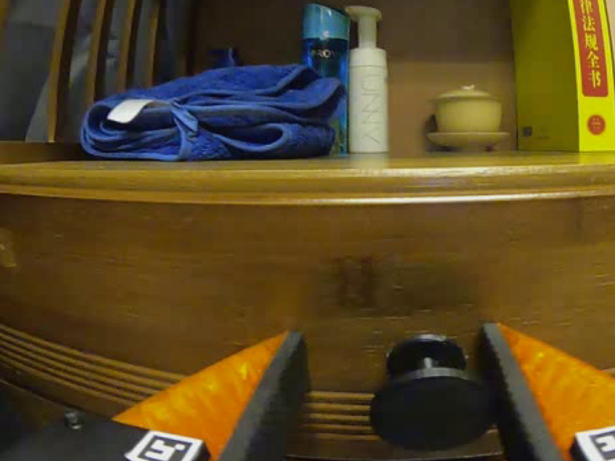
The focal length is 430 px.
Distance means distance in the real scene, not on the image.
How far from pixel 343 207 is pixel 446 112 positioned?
0.985 feet

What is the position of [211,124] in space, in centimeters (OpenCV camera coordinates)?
(-6.1, -7.2, 25.7)

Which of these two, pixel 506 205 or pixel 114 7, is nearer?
pixel 506 205

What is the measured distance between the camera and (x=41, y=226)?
0.179m

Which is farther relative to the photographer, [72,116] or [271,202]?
[72,116]

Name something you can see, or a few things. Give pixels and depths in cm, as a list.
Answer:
- drawer knob (431,397): 11.9 cm

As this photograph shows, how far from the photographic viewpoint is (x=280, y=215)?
16.0 cm

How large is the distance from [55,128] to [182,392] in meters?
0.279

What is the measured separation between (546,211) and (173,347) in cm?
16.2

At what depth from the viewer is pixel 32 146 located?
0.272 metres

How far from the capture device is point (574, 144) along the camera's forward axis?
304 millimetres

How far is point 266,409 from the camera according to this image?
10.8 centimetres

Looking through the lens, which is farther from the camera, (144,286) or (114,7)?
(114,7)

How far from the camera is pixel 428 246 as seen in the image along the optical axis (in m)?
0.152

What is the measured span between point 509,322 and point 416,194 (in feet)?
0.217

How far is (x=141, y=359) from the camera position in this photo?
18.3 cm

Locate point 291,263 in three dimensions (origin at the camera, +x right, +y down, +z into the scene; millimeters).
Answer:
(-6, 14, 162)

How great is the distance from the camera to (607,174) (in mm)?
131
